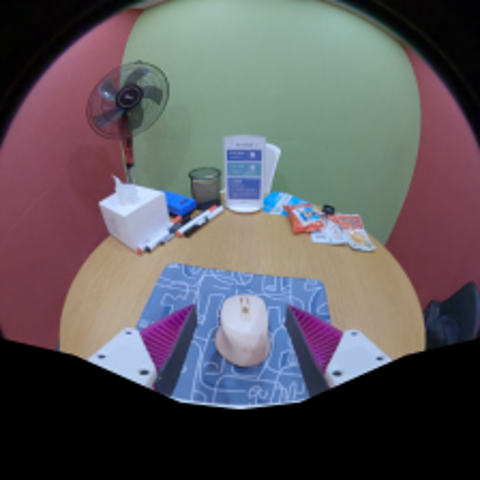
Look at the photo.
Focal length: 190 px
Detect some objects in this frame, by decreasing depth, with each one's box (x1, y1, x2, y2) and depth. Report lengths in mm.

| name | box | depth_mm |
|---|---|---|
| blue snack packet | [264, 193, 309, 216] | 549 |
| black mesh pen holder | [189, 167, 221, 210] | 473 |
| orange snack packet | [283, 204, 326, 234] | 455 |
| blue whiteboard eraser | [163, 191, 197, 216] | 455 |
| white sign stand | [223, 135, 266, 212] | 434 |
| white tissue box | [99, 186, 169, 251] | 369 |
| white computer mouse | [216, 296, 270, 366] | 202 |
| blue mouse pad | [137, 264, 330, 407] | 187 |

